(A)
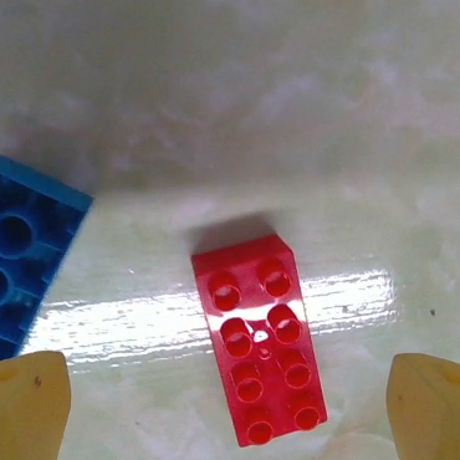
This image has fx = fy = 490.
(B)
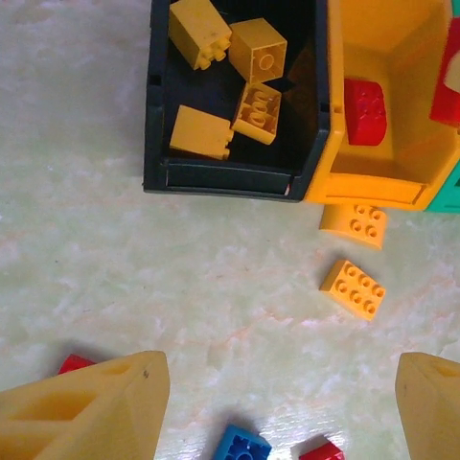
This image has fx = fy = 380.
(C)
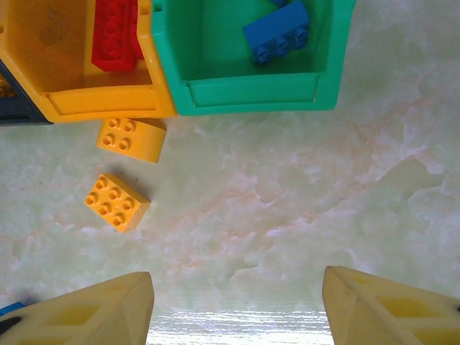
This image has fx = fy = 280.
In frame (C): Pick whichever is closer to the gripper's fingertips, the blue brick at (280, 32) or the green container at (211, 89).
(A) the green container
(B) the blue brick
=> A
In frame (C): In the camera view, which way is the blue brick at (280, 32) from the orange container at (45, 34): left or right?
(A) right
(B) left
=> A
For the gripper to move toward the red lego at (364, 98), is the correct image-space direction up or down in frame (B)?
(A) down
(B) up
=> B
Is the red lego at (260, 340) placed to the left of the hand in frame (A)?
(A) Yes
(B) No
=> B
